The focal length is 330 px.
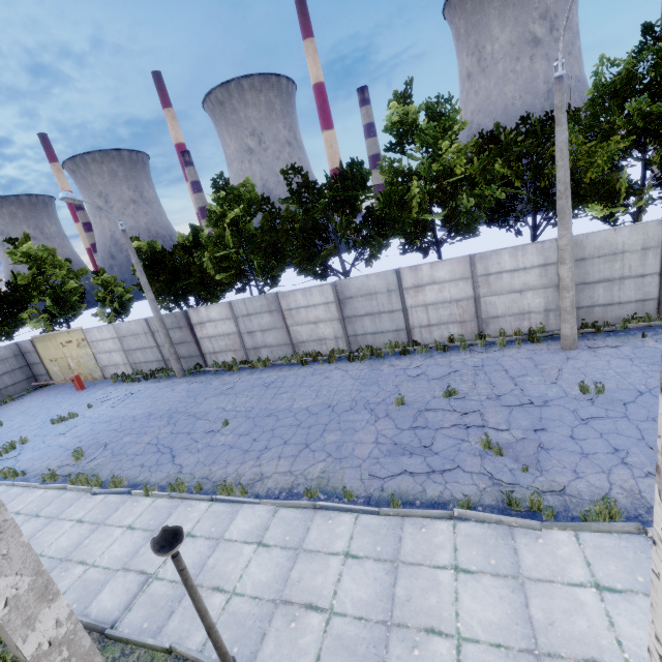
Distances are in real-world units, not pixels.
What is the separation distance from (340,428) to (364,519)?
3.61 meters

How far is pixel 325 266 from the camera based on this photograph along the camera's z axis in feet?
60.1

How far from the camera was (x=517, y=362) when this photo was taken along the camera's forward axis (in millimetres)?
11859

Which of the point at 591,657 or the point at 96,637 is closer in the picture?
the point at 591,657

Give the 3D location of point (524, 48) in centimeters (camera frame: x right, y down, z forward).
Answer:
(3510, -5120, 5991)

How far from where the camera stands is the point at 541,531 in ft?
19.3

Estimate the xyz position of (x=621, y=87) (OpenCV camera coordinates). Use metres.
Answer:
(11.87, -9.97, 13.55)

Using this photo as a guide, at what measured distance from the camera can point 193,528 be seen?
8016mm

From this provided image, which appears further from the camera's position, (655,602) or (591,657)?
(591,657)

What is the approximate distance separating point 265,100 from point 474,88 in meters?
46.5

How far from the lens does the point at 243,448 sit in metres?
10.8

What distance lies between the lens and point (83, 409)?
1812 cm

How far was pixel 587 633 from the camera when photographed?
450cm

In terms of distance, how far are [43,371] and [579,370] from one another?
108 feet

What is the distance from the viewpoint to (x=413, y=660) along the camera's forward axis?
4668 millimetres

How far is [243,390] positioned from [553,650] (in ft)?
43.1

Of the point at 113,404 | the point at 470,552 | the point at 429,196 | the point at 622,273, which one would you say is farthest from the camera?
the point at 113,404

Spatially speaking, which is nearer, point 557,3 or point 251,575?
point 251,575

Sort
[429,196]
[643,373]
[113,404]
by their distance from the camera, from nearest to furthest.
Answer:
[643,373]
[429,196]
[113,404]

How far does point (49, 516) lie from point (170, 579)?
5.86 m

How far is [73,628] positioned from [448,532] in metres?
6.27

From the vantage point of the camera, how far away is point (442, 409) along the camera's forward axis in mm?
10117

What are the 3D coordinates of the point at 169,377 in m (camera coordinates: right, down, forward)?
(-9.85, 2.80, 20.14)
